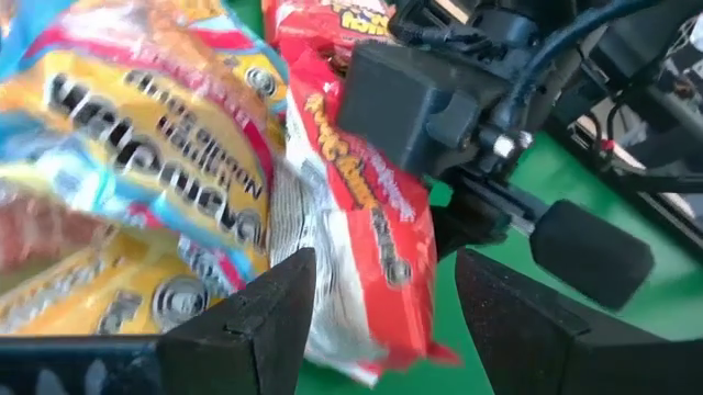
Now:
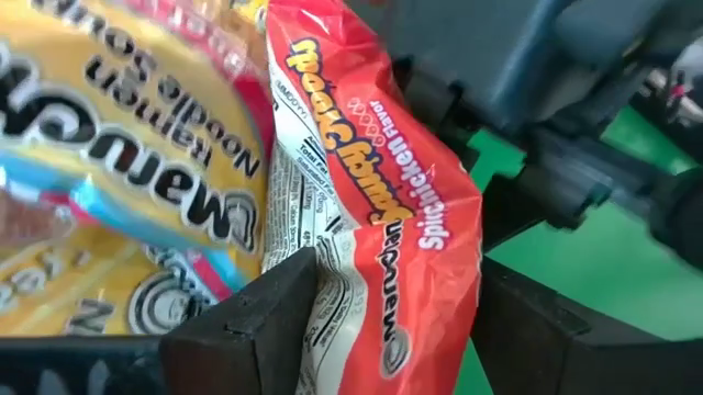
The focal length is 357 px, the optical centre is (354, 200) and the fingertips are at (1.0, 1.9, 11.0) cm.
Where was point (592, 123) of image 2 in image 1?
[485, 173]
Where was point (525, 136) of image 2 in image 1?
[446, 182]
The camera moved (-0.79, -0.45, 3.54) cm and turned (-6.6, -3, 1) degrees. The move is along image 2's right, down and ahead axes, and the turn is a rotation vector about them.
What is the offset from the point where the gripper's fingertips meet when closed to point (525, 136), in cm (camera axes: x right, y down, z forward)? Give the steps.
Same point in image 1: (446, 182)
Lens distortion: small
Without the rotation = (446, 182) rotated by (6.6, 3, -1) degrees = (467, 138)
Parallax in x = 467 − 525 = -58 px
Pixels from centre = 467 − 354 = 113 px
Depth = (focal length × move right − pixels from centre × move ahead) / parallax = (357 × (-0.79) − 113 × 3.54) / (-58) = (-282.03 − 400.02) / (-58) = -682.05 / (-58) = 11.8 cm
Right of the camera = (x − centre x) × depth / focal length = (525 − 354) × 11.8 / 357 = 5.7 cm
Down from the camera = (y − centre y) × depth / focal length = (136 − 200) × 11.8 / 357 = -2.1 cm
From the fingertips = (right, down, depth) − fingertips = (5.7, -2.1, 11.8) − (1.0, 1.9, 11.0) = (4.7, -4.0, 0.8) cm
Is that point where the fingertips would close? no
